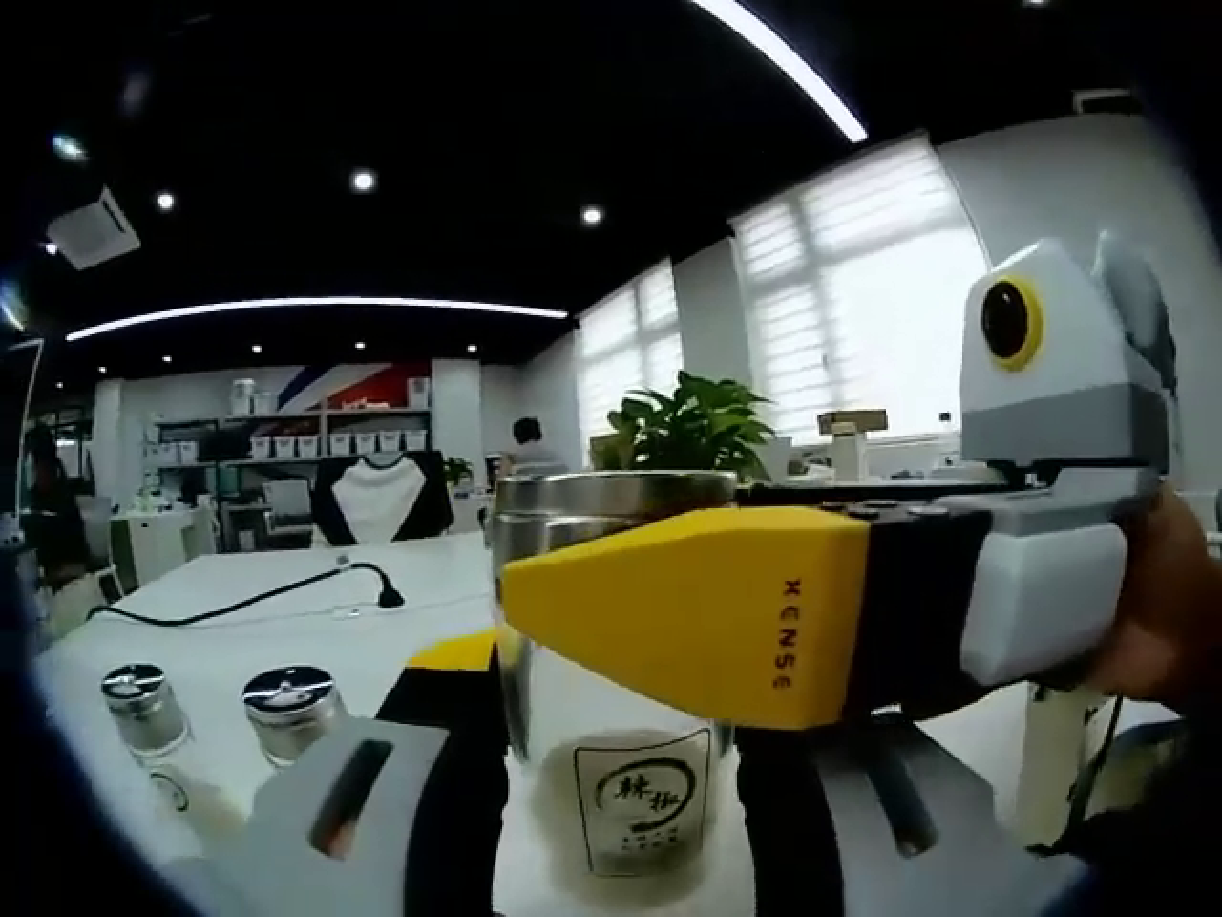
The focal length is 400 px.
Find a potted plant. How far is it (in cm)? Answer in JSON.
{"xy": [703, 425], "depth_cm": 81.5}
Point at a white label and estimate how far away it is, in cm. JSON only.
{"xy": [632, 799], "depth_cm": 6.3}
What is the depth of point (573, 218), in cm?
291.4
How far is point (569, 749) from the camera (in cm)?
6.6
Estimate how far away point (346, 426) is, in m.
4.003
